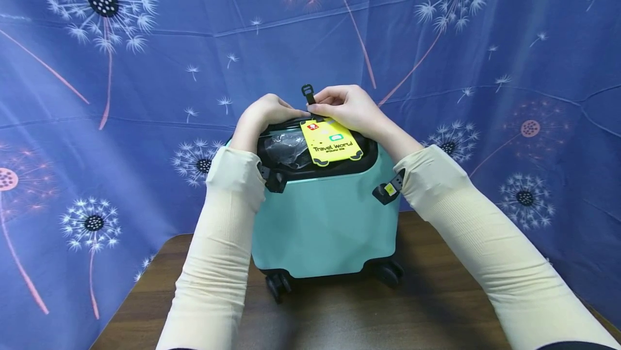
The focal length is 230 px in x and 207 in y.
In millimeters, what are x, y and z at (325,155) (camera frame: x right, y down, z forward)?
(27, -29, 294)

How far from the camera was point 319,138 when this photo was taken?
321 mm

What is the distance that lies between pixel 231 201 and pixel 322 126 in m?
0.18

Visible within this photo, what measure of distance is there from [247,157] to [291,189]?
120 mm

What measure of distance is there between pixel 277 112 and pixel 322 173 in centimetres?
12.1

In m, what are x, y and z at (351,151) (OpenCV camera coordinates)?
(0.061, -0.035, 0.295)

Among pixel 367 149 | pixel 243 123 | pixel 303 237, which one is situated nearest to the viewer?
pixel 243 123

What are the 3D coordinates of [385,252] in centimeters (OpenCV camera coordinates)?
(16.7, 17.6, 46.5)

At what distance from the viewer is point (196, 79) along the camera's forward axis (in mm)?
461

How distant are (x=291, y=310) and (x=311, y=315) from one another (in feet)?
0.15

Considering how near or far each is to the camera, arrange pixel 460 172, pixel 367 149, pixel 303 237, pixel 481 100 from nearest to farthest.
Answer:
pixel 460 172, pixel 367 149, pixel 303 237, pixel 481 100

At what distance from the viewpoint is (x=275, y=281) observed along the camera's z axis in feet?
1.70

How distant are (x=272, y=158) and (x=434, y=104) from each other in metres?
0.42

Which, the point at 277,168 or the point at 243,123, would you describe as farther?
the point at 277,168

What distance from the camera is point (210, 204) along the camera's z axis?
258mm

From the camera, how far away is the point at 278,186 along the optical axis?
327mm

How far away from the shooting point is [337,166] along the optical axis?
1.135 ft

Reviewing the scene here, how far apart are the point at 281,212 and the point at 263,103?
0.20m

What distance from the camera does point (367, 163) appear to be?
0.34 meters

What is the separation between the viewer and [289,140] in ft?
1.08

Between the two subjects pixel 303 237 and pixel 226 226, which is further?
pixel 303 237

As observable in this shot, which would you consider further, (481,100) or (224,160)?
(481,100)

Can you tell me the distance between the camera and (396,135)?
0.28 metres
